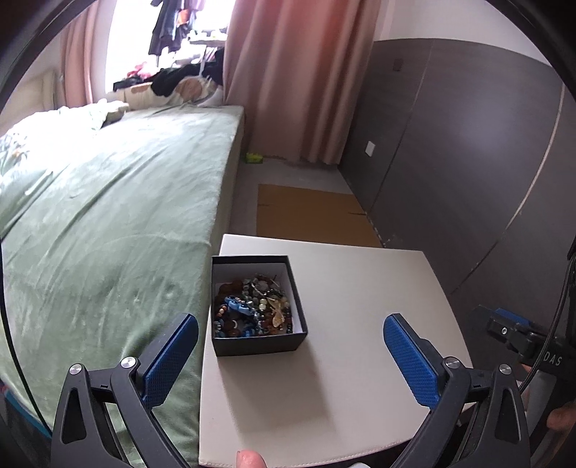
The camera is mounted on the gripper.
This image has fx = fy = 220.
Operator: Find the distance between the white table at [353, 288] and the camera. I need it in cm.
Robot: 34.5
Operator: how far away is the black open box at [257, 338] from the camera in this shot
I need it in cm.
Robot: 20.6
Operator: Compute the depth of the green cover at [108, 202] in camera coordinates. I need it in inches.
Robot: 15.1
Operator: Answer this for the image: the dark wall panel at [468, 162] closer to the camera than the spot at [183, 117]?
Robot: yes
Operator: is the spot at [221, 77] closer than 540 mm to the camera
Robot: no
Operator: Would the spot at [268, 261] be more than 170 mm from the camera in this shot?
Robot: yes
